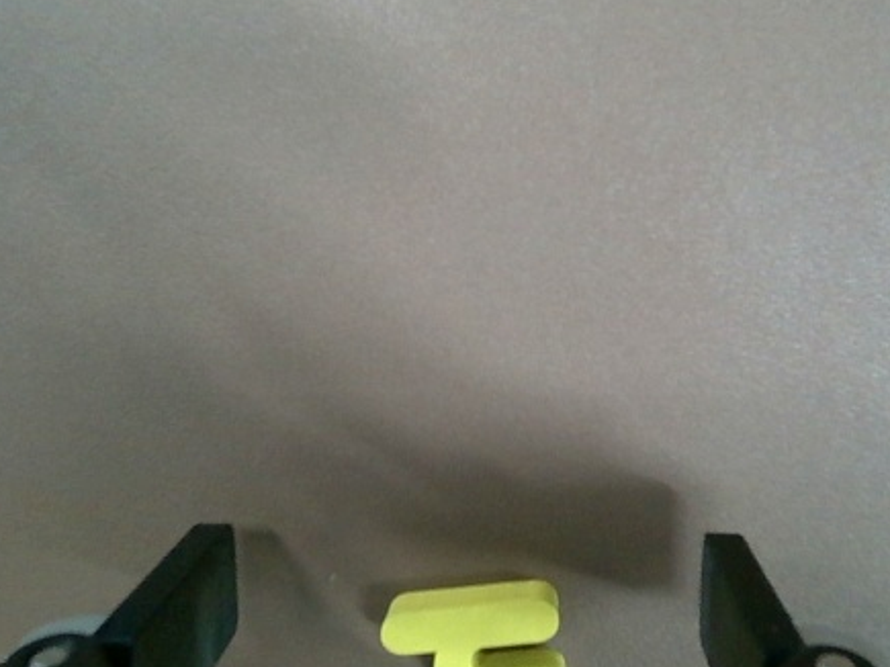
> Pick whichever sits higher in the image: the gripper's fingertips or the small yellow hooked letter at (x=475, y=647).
The gripper's fingertips
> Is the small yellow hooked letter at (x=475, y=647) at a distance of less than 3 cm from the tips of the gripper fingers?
Yep
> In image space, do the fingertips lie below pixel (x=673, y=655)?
Nope
